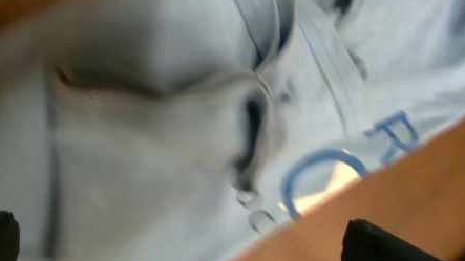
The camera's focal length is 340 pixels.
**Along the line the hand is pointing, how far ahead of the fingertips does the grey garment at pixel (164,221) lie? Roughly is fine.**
Approximately 3 inches.

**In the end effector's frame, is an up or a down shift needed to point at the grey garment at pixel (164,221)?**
Down.

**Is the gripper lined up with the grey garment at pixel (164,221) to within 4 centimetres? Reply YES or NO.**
NO

